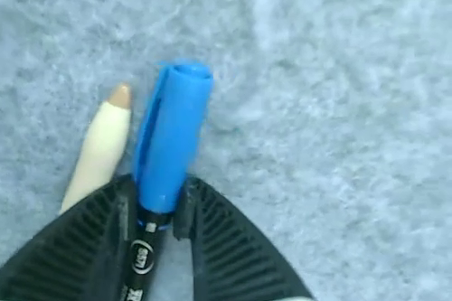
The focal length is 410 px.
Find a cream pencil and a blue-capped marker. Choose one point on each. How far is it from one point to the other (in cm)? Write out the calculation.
Cream pencil: pixel (100, 145), depth ≈ 10.8 cm
Blue-capped marker: pixel (172, 126), depth ≈ 10.0 cm
Gap across the image ≈ 2.0 cm
Depth gap = 10.8 - 10.0 = 0.8 cm
Distance = √(gap across the image² + depth gap²) = √(2.0² + 0.8²) = 2.2 cm
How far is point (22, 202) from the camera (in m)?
0.122
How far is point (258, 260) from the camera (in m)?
0.090
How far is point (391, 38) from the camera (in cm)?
10.3
